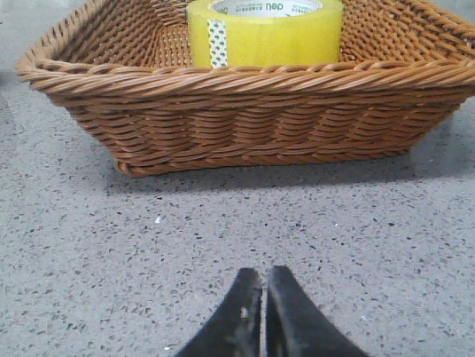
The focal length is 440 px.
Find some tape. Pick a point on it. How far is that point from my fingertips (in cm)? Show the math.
Where the fingertips would meet: at (259, 319), depth ≈ 11.6 cm
Tape: at (234, 33), depth ≈ 27.3 cm
Ahead = object depth − fingertip depth = 27.3 − 11.6 = 15.7 cm
Right of the fingertips ≈ -1.6 cm
Down from the fingertips ≈ -13.4 cm
Distance = √(ahead² + right² + down²) = √(15.7² + (-1.6)² + (-13.4)²) = 20.7 cm
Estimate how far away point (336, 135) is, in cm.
23.2
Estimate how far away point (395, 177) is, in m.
0.245
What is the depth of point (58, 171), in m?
0.251
